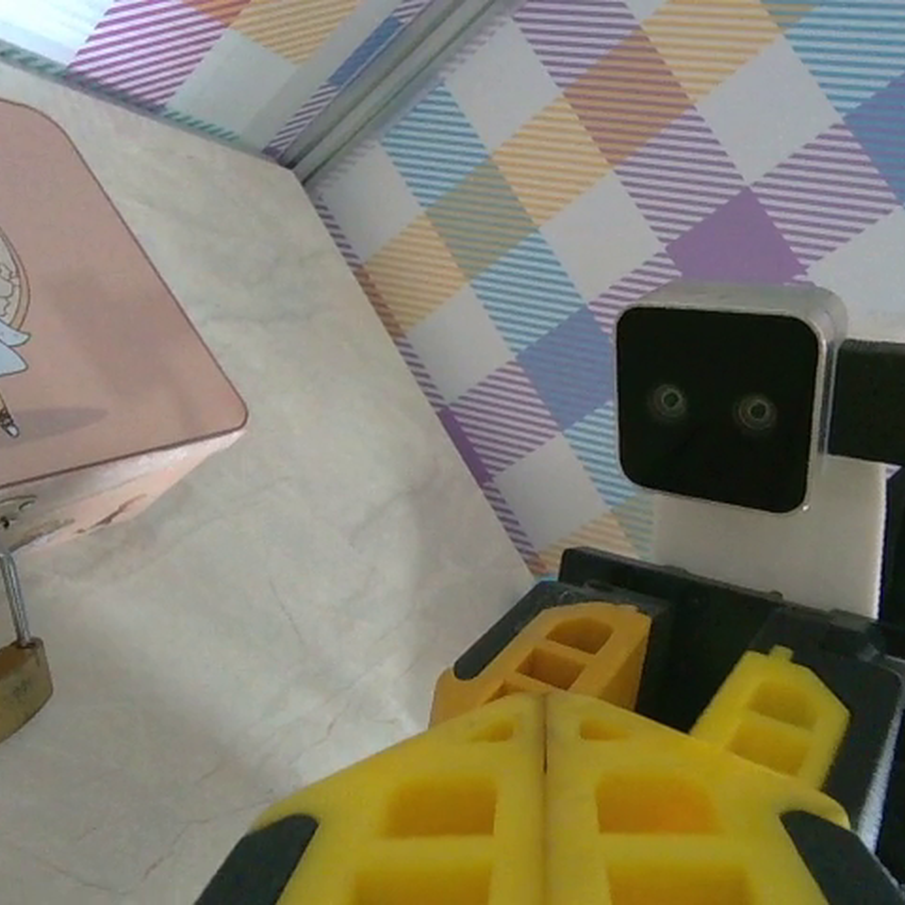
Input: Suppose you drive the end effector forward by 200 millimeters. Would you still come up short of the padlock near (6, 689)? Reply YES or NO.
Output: NO
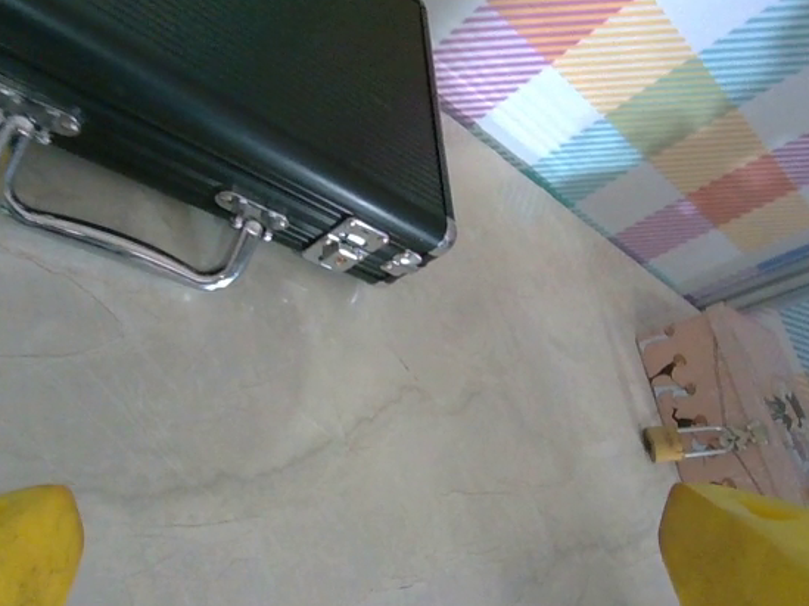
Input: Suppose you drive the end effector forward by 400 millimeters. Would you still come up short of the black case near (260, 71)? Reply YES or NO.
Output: NO
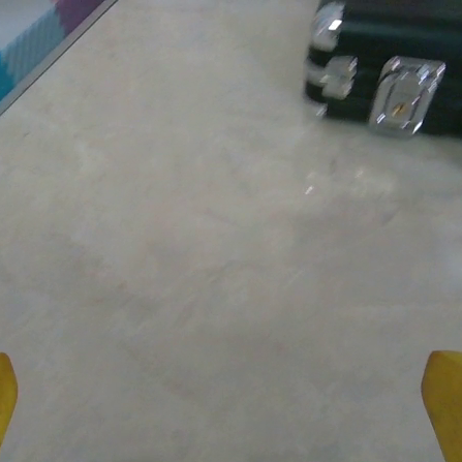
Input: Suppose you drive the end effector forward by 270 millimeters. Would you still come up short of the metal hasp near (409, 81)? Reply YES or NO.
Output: NO
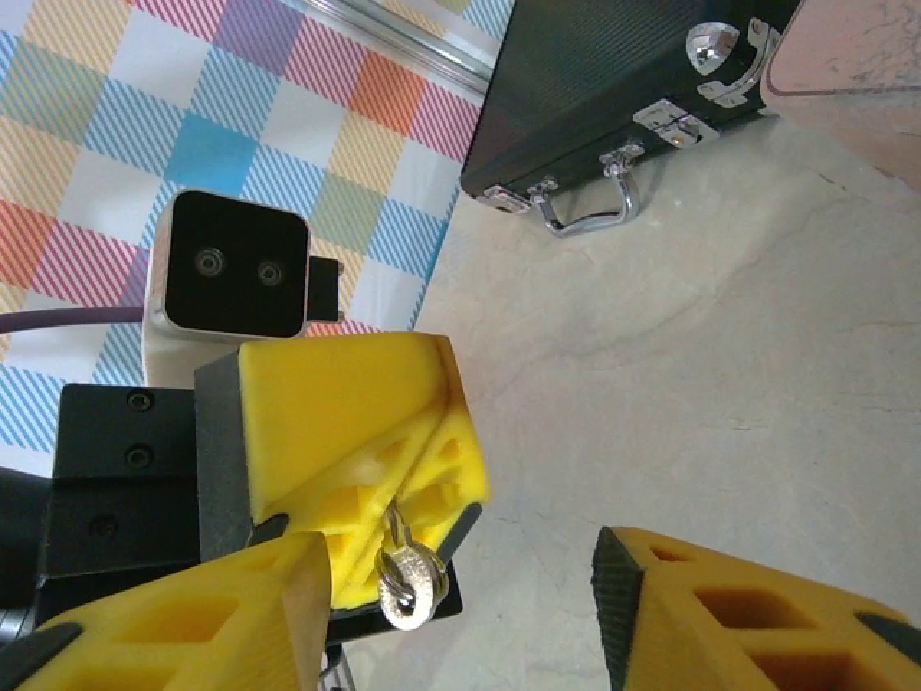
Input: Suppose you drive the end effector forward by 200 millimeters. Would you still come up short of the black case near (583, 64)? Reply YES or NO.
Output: YES
